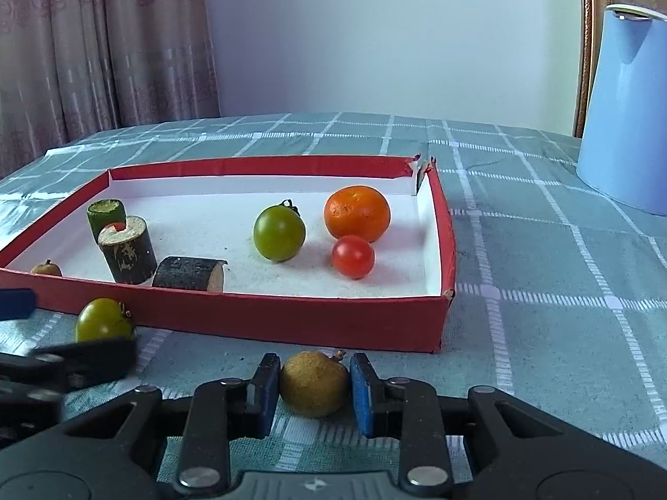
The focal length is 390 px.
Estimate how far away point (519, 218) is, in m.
0.294
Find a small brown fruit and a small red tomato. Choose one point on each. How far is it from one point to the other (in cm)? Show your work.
Small brown fruit: at (313, 383), depth ≈ 12.7 cm
Small red tomato: at (353, 255), depth ≈ 22.6 cm
Gap across the image ≈ 5.2 cm
Depth gap = 22.6 - 12.7 = 9.9 cm
Total distance = sqrt(gap across the image^2 + depth gap^2) = sqrt(5.2^2 + 9.9^2) = 11.2 cm
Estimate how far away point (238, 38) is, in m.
1.178
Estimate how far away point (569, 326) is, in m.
0.186
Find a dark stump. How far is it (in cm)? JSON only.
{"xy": [127, 248], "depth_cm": 22.5}
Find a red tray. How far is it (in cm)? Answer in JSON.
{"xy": [225, 311], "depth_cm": 18.2}
